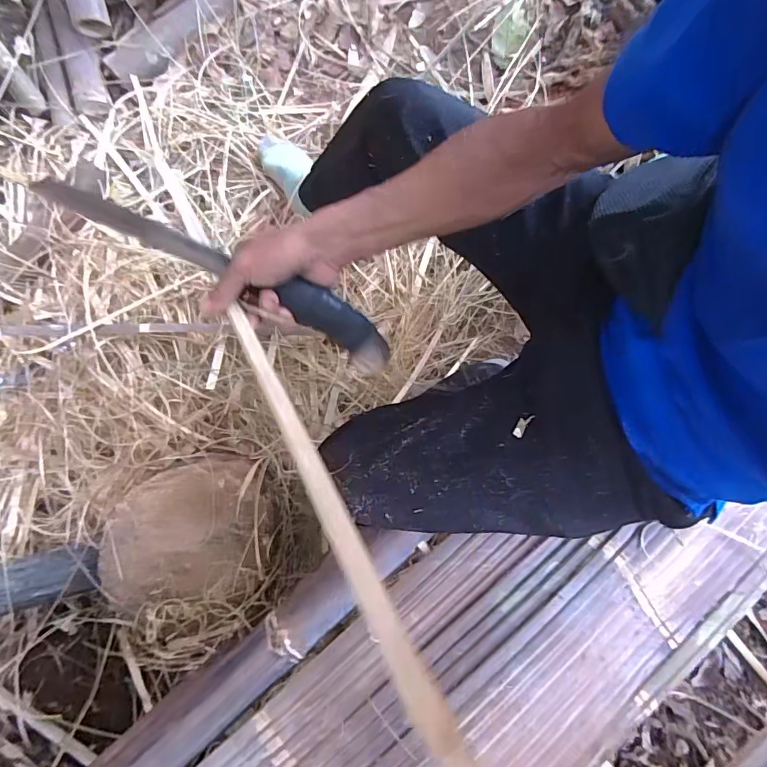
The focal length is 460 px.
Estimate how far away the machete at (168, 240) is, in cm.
42.9
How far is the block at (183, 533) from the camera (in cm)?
74.3
